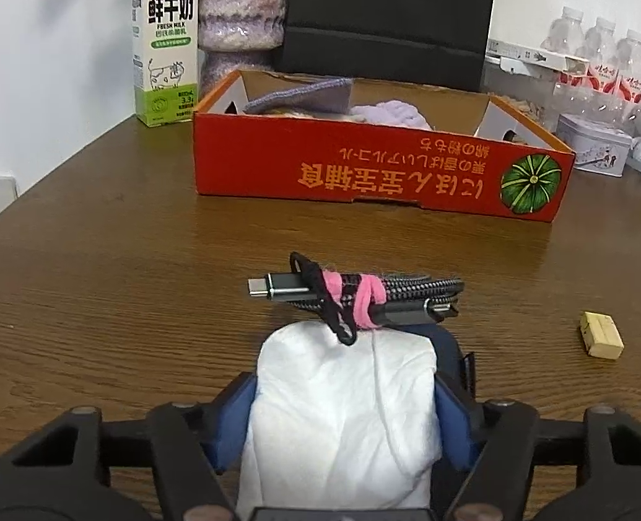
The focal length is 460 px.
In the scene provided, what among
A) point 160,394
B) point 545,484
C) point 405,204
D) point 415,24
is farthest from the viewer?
point 415,24

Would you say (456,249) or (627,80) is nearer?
(456,249)

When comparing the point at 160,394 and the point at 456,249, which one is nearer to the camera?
the point at 160,394

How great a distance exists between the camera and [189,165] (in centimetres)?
43.8

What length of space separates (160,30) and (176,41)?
2.7 centimetres

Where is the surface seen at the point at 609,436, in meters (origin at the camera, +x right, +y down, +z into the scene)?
(0.060, 0.037, 0.079)

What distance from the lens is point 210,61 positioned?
55.9 cm

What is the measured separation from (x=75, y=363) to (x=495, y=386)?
0.215 metres

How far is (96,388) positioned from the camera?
198 mm

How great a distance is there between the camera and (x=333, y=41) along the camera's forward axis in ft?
1.757

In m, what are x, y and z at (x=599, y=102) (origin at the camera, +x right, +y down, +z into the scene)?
(0.429, -0.248, 0.592)

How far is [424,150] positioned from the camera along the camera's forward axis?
0.354 metres

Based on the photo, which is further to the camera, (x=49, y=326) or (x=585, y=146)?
(x=585, y=146)

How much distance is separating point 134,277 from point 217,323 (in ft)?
0.237

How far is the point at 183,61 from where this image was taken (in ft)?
1.729

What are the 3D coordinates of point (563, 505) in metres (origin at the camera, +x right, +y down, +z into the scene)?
(0.036, 0.037, 0.056)

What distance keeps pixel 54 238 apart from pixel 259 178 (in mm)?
171

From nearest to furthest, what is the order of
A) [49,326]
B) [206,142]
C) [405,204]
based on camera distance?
[49,326]
[206,142]
[405,204]

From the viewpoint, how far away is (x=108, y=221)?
0.335 m

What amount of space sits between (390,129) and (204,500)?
1.057ft

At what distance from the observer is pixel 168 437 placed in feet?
0.276

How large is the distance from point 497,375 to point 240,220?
21.5 centimetres

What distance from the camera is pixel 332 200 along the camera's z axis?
0.384 metres
